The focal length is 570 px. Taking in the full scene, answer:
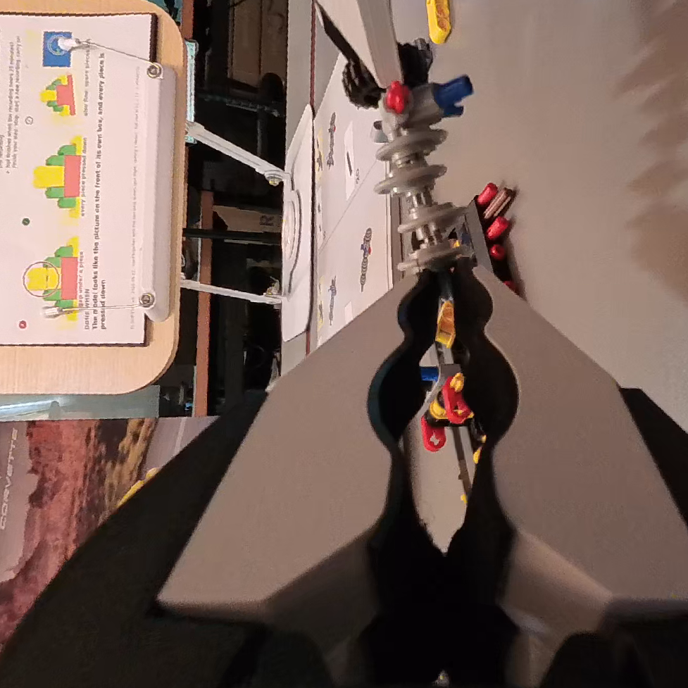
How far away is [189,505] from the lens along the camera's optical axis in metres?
0.081

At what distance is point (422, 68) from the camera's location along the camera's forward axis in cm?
13.2

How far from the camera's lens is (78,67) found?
0.532m

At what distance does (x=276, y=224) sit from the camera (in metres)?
2.792

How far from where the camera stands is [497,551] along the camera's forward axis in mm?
69

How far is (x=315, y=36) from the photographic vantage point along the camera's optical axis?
0.563 meters

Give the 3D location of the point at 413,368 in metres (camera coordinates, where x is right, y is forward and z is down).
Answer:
(0.015, 0.108, 0.005)

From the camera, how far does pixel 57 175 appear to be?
20.88 inches

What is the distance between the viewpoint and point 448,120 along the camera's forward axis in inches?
9.88

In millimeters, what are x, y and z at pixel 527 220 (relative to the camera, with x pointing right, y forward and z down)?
(65, 185, -43)

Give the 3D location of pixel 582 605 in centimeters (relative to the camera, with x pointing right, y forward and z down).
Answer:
(2.8, 6.1, 3.0)

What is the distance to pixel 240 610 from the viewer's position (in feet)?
0.219
